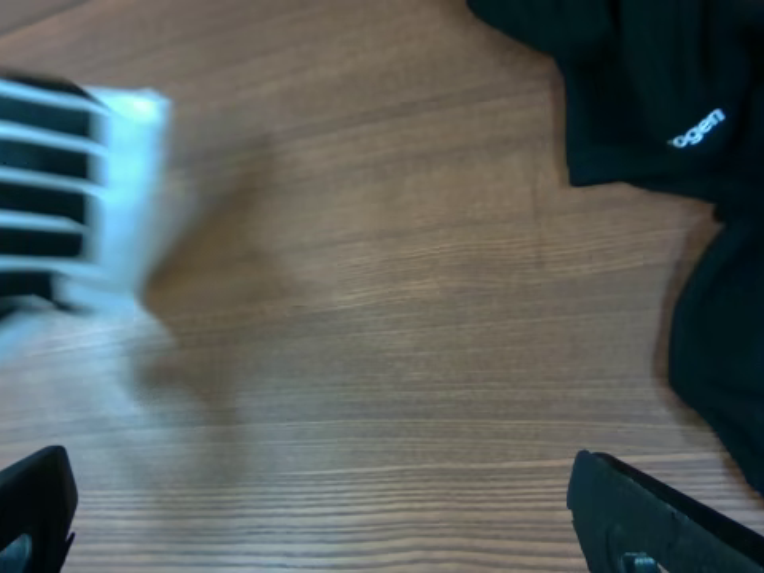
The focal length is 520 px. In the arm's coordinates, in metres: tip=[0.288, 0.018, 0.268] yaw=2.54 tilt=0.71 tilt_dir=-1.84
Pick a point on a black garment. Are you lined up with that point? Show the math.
Black garment: pixel (707, 85)
Going straight down, the gripper lands at: (444, 426)
Gap right in the picture: about 0.162 m
Gap up in the picture: about 0.193 m
Picture right, in the arm's axes = (cos(yaw), sin(yaw)) = (cos(2.54), sin(2.54)) = (-0.824, 0.566)
Picture up, in the arm's axes = (-sin(yaw), cos(yaw)) = (-0.566, -0.824)
Move = gap right * picture right + gap up * picture up = 0.162 * (-0.824, 0.566) + 0.193 * (-0.566, -0.824) = (-0.243, -0.067) m
Goal = tip + move = (0.288, 0.018) + (-0.243, -0.067) = (0.045, -0.049) m
Distance to move = sqrt((-0.243)^2 + (-0.067)^2) = 0.252 m
Lined up (within 0.02 m)? 0.252 >= 0.02, so no
